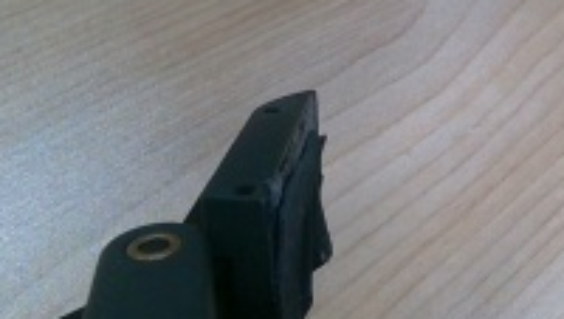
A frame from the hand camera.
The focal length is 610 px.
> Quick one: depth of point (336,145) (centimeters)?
Somewhere near 15.2 cm.
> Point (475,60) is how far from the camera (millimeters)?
The camera is 164 mm from point (475,60).
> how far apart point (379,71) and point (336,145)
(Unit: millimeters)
About 24 mm, straight-line.
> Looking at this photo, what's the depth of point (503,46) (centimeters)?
Around 16.7 cm.
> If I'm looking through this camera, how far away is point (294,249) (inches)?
Roughly 3.4 in from the viewpoint.
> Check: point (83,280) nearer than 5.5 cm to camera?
no
